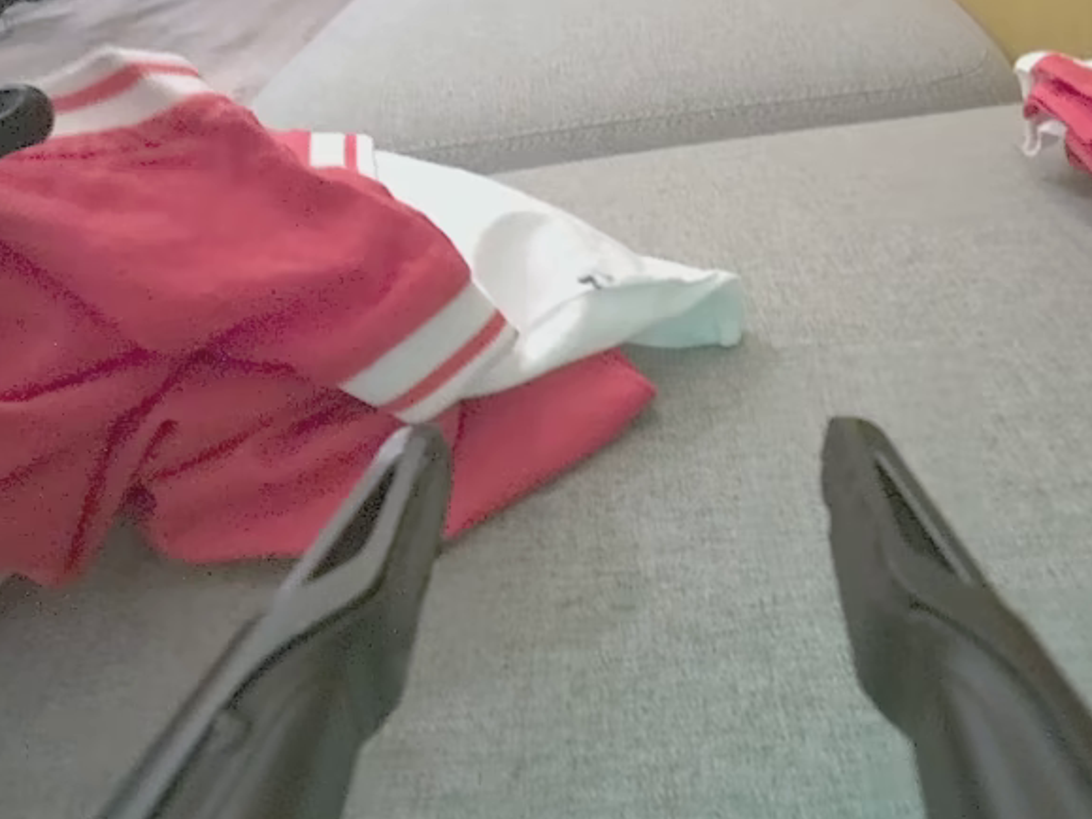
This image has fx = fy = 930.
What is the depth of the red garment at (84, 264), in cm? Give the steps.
Real span ≈ 8.2 cm
Opposite edges: (57, 100), (125, 504)
Span in pixels = √((125 - 57)² + (504 - 100)²) = 410 px
Distance = focal length × real span / span in pixels = 930 × 8.2 / 410 = 18.6 cm
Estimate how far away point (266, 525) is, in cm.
20.2
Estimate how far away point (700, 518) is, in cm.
20.8
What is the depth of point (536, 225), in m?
0.23
